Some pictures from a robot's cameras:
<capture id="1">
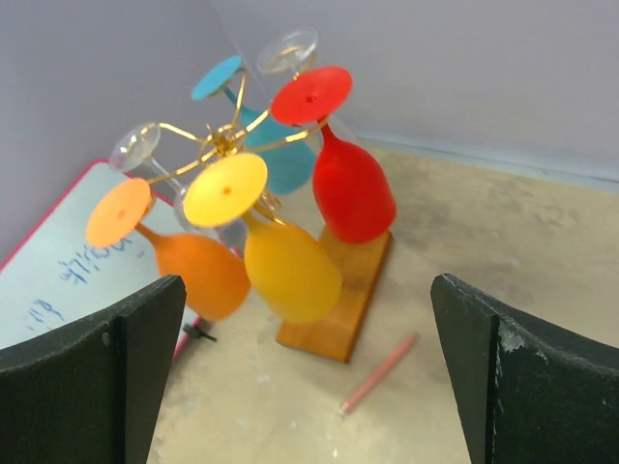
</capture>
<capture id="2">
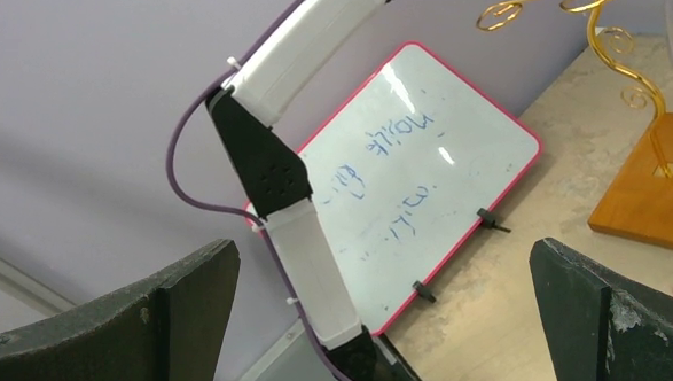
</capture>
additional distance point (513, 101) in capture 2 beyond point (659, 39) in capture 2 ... 15.6 centimetres.
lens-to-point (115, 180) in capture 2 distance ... 77.4 centimetres.
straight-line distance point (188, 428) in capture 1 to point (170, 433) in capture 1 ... 3.3 centimetres.
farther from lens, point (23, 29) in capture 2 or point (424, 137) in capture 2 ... Point (424, 137) in capture 2.
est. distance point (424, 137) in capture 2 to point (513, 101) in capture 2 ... 28.6 centimetres.
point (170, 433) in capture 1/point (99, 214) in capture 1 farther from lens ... Point (170, 433) in capture 1.
